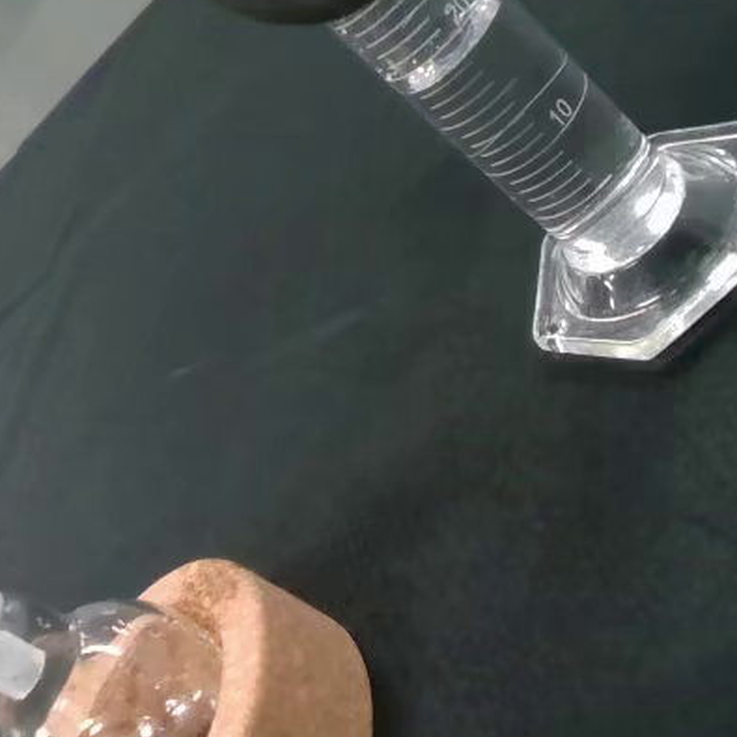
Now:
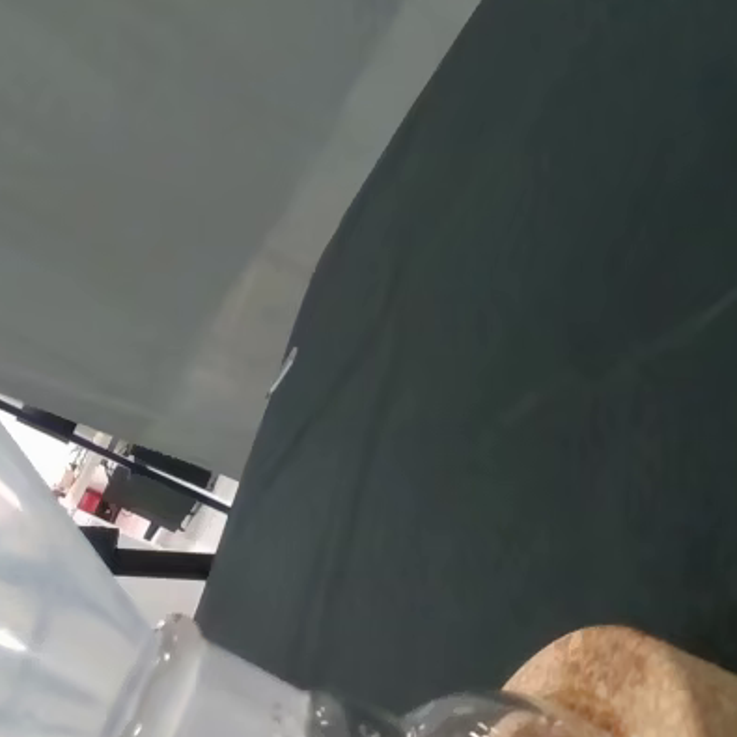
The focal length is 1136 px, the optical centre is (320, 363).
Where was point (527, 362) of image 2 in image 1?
[182, 338]
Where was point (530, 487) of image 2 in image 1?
[172, 444]
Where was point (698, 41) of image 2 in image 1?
[349, 100]
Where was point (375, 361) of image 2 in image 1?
[43, 304]
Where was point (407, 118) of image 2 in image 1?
[95, 66]
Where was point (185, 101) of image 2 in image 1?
out of view
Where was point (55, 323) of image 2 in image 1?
out of view
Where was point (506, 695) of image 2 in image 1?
[140, 602]
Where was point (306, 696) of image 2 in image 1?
[0, 596]
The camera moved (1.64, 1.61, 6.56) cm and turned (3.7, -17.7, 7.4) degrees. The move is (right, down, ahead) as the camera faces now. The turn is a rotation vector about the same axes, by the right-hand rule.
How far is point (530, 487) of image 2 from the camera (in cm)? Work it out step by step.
In image 1: (172, 444)
Lens distortion: small
Corrected for the turn = (172, 444) rotated by (-3.7, 17.7, -7.4) degrees = (542, 515)
Shift in y = 515 - 487 = 28 px
Pixels from centre = 515 - 363 = 152 px
Depth = (focal length · move down - pixels from centre · move ahead) / shift = (1136 · 1.61 - 152 · 6.56) / 28 = (1828.96 - 997.12) / 28 = 831.84 / 28 = 29.7 cm
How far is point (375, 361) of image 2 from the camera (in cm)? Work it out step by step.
In image 1: (43, 304)
Lens distortion: small
Corrected for the turn = (43, 304) rotated by (-3.7, 17.7, -7.4) degrees = (398, 391)
Shift in y = 391 - 361 = 30 px
Pixels from centre = 391 - 363 = 28 px
Depth = (focal length · move down - pixels from centre · move ahead) / shift = (1136 · 1.61 - 28 · 6.56) / 30 = (1828.96 - 183.68) / 30 = 1645.28 / 30 = 54.8 cm
